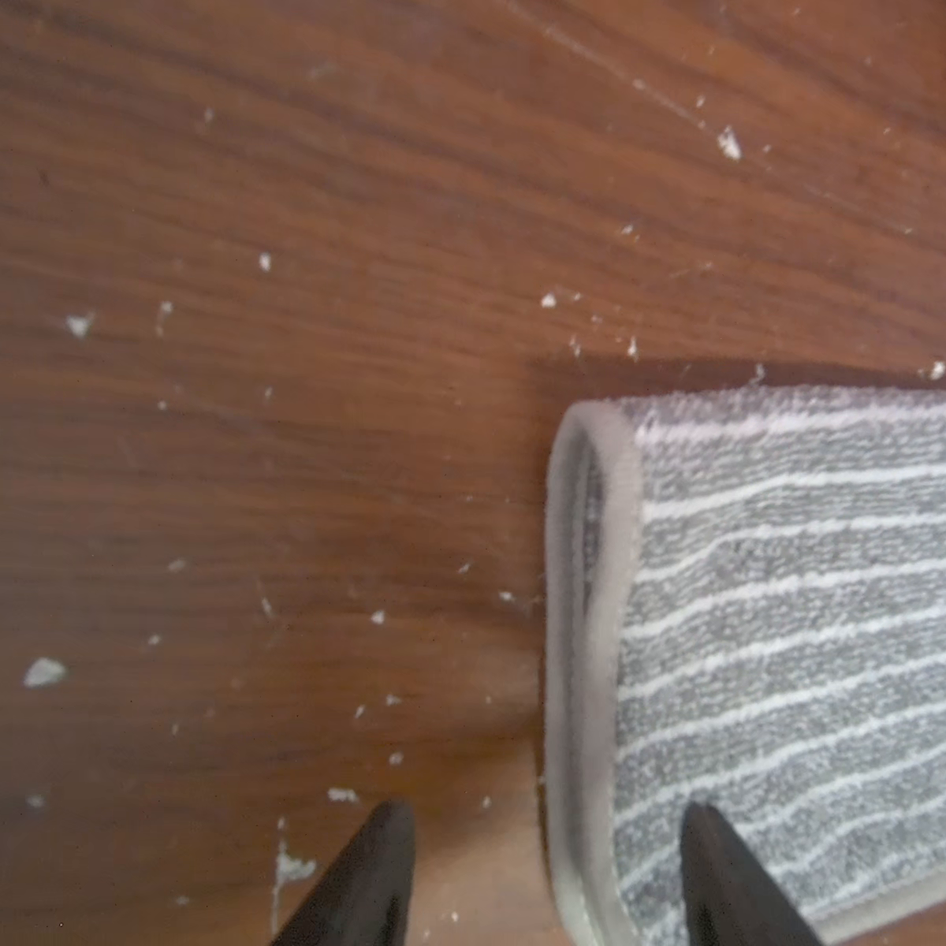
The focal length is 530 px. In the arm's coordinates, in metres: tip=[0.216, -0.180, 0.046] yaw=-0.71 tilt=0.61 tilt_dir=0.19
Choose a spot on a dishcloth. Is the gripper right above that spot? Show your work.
Dishcloth: pixel (932, 616)
Spot straight below the gripper: (500, 736)
Error right in the image ≈ 0.122 m
Error up in the image ≈ 0.016 m
Image right, in the arm's axes = (cos(yaw), sin(yaw)) = (cos(-0.71), sin(-0.71)) = (0.758, -0.652)
Image up, in the arm's axes = (-sin(yaw), cos(yaw)) = (0.652, 0.758)
Move = error right * image right + error up * image up = 0.122 * (0.758, -0.652) + 0.016 * (0.652, 0.758) = (0.103, -0.067) m
New position = tip + move = (0.216, -0.180) + (0.103, -0.067) = (0.319, -0.247) m
Distance to move = sqrt(0.103^2 + (-0.067)^2) = 0.123 m
Lined up (within 0.02 m)? 0.123 >= 0.02, so no
